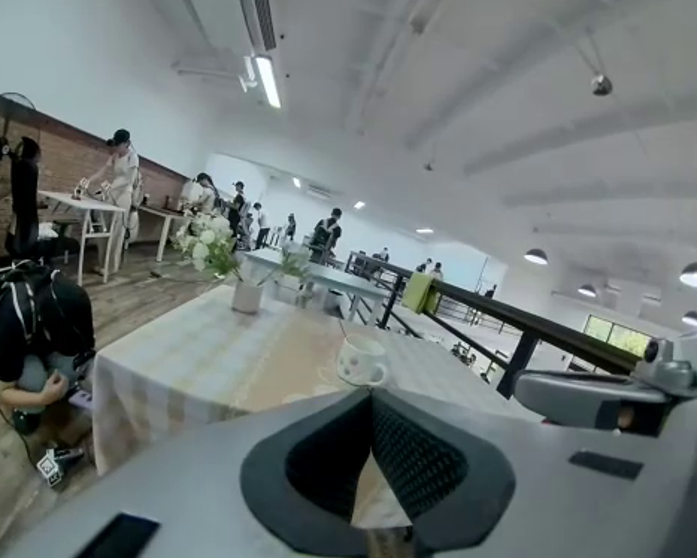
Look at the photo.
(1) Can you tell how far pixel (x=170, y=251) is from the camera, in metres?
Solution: ~3.498 metres
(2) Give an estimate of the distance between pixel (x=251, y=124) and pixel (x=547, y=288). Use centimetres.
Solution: ~800.6 centimetres
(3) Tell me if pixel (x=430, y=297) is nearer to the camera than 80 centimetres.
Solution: no
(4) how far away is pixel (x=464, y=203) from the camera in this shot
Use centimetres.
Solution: ~464.1 centimetres
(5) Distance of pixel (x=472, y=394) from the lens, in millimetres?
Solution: ~552 millimetres
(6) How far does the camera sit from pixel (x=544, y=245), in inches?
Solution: ~185.5 inches
